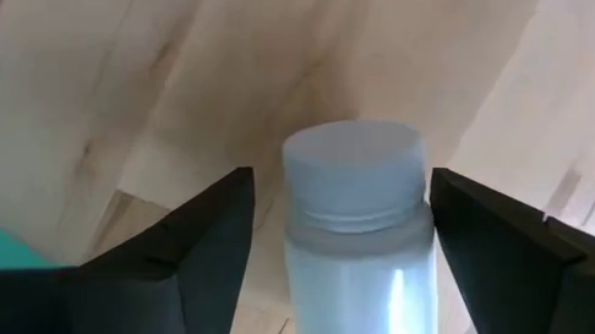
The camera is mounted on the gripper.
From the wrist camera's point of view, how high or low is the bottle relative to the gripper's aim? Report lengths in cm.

0.2 centimetres down

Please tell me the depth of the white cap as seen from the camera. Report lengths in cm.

9.0 centimetres

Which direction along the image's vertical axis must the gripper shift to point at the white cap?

Up

